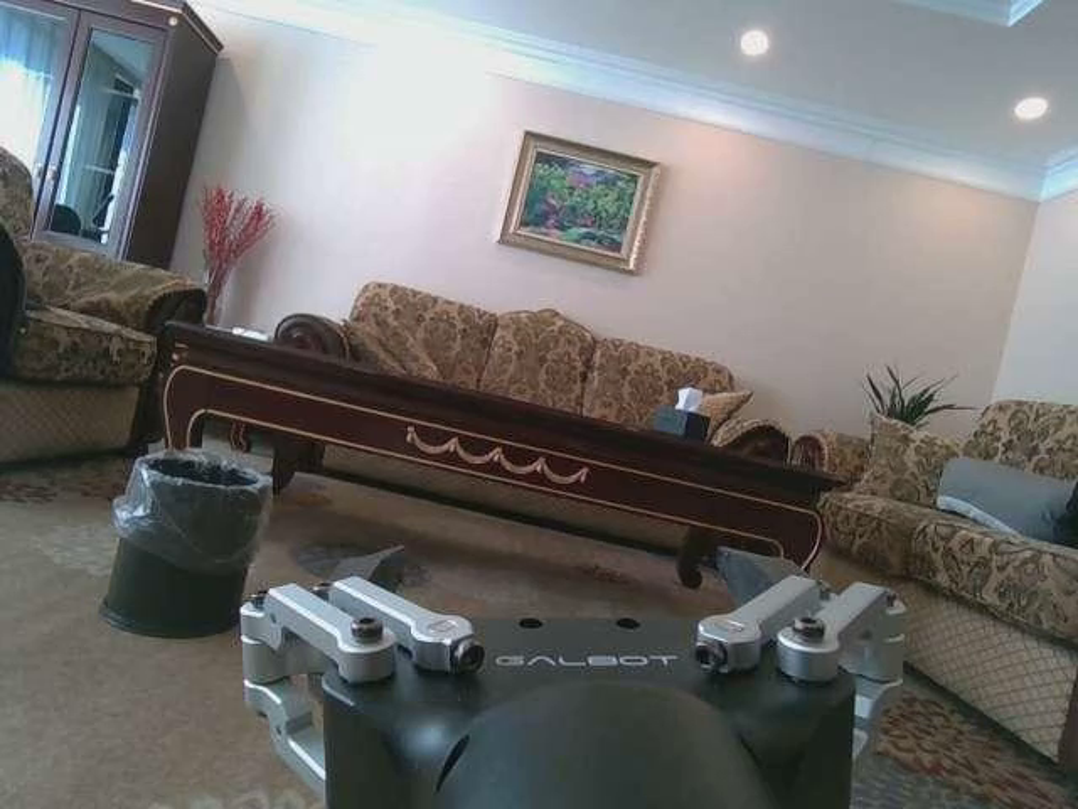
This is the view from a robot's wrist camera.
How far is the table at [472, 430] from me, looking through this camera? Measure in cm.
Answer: 163.1 centimeters
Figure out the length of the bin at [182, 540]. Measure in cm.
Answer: 35.4 centimeters
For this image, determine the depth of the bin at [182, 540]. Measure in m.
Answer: 1.078 meters
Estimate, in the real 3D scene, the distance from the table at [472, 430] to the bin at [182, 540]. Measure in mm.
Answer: 718 millimeters
